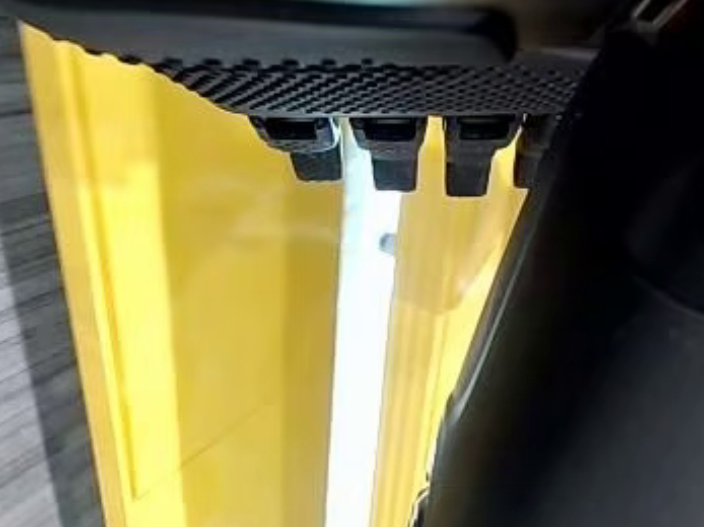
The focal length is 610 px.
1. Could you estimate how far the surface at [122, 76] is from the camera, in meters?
0.625 metres
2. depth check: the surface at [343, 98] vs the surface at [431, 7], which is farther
the surface at [343, 98]
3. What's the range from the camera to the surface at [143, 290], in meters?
0.734 metres
